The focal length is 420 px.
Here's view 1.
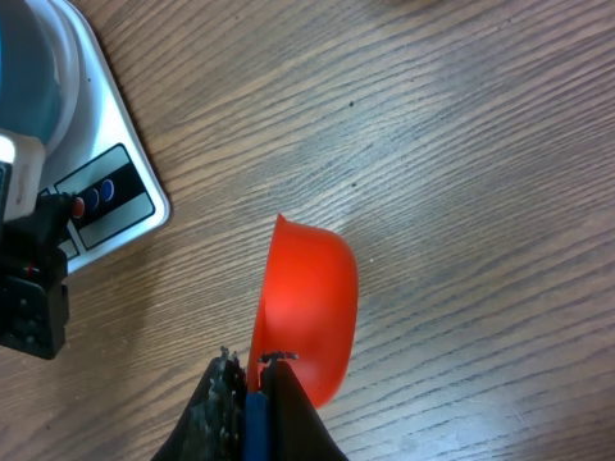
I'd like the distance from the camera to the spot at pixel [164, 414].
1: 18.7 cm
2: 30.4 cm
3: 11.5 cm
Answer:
2
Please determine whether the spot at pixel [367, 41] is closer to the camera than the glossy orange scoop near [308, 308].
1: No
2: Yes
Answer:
1
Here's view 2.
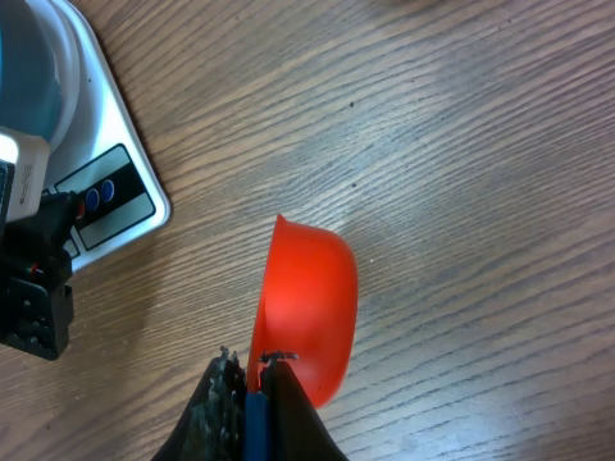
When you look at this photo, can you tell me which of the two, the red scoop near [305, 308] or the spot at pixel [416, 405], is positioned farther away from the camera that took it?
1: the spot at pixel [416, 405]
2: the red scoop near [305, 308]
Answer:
1
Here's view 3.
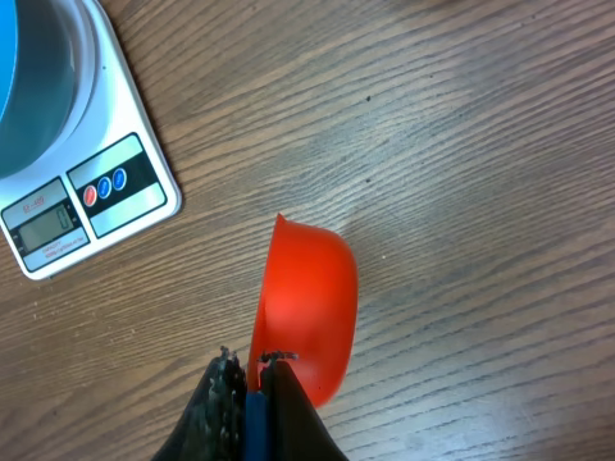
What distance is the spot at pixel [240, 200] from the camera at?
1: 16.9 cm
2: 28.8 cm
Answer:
2
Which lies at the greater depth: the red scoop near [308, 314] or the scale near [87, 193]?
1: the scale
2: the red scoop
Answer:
1
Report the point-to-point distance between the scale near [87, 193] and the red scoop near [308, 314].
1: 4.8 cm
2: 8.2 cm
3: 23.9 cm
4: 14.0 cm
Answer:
3
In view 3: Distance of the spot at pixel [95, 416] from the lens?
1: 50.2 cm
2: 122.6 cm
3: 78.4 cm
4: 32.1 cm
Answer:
4
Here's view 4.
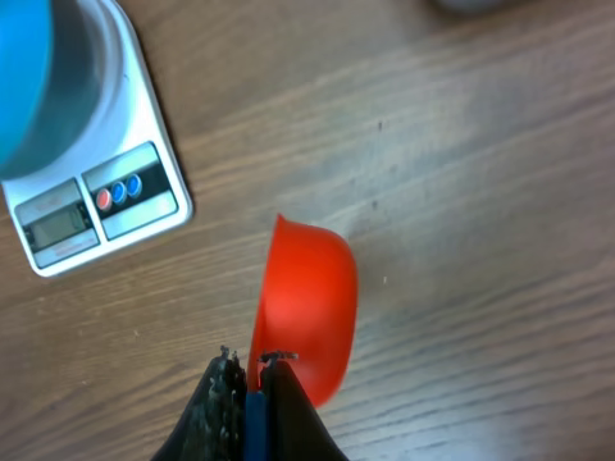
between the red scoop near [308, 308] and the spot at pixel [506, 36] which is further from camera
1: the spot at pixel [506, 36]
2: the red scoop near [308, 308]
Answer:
1
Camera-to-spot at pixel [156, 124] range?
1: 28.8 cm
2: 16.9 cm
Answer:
1
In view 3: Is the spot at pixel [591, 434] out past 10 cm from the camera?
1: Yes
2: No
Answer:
1
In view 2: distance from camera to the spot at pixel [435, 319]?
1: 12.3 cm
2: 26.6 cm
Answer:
2
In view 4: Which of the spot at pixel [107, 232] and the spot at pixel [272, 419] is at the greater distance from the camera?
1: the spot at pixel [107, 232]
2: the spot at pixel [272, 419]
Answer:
1
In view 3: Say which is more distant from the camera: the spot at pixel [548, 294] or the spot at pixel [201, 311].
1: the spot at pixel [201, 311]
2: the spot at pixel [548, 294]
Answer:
1
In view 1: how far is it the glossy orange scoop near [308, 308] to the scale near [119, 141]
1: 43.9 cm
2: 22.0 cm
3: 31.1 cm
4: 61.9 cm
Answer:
2
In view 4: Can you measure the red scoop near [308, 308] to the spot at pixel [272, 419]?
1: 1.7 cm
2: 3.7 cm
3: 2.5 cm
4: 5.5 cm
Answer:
4
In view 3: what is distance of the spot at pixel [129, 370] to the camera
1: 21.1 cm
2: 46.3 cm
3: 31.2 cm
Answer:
3
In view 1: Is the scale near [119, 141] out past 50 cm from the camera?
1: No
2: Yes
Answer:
1
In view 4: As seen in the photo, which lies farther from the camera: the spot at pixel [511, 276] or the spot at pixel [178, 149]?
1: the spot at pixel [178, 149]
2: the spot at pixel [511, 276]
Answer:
1
